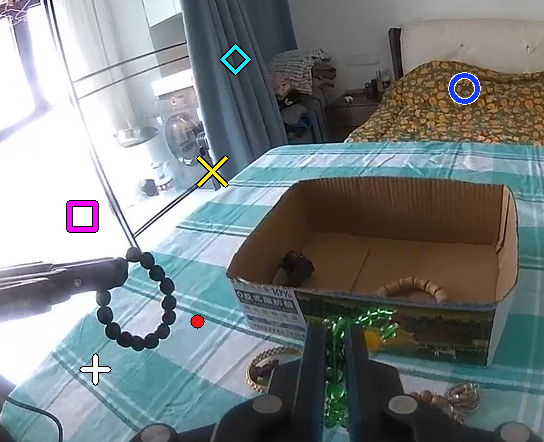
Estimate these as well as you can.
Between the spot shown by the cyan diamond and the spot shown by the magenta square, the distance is 1.68 meters.
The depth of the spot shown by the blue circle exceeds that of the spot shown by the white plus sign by 1.32 meters.
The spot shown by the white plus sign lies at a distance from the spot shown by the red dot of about 0.16 meters.
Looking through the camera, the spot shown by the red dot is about 0.45 meters away.
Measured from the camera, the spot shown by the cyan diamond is 1.87 meters away.
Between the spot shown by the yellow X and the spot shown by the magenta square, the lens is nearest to the spot shown by the yellow X.
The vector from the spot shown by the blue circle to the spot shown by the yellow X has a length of 1.58 meters.
